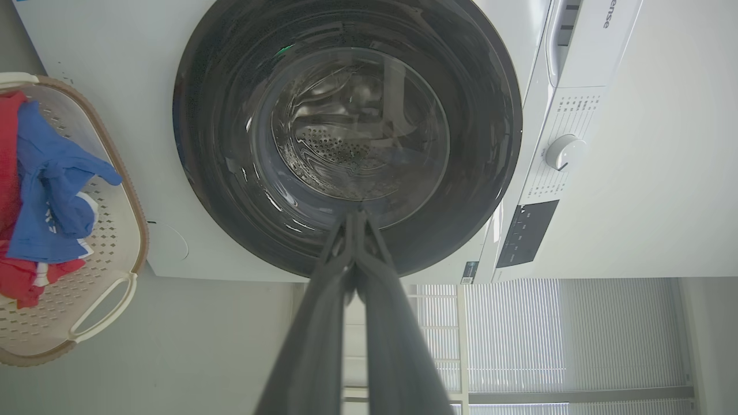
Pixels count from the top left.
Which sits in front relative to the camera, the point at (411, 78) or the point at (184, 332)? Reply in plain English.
Of the point at (411, 78) and the point at (184, 332), the camera is closer to the point at (411, 78).
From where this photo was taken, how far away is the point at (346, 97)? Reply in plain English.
The point at (346, 97) has a depth from the camera of 44.0 centimetres.
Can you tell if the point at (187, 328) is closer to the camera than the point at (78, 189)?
no
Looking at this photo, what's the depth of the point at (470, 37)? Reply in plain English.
The camera sees the point at (470, 37) at a depth of 33.5 centimetres.
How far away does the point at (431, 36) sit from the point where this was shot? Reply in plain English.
The camera is separated from the point at (431, 36) by 33.7 centimetres.
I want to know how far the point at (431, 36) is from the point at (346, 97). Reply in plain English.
The estimated distance from the point at (346, 97) to the point at (431, 36) is 15.6 centimetres.
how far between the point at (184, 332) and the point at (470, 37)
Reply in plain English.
The 3D distance between the point at (184, 332) and the point at (470, 37) comes to 94.2 centimetres.
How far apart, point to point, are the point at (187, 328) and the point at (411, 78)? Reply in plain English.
Measured point to point, the point at (187, 328) and the point at (411, 78) are 86.2 centimetres apart.
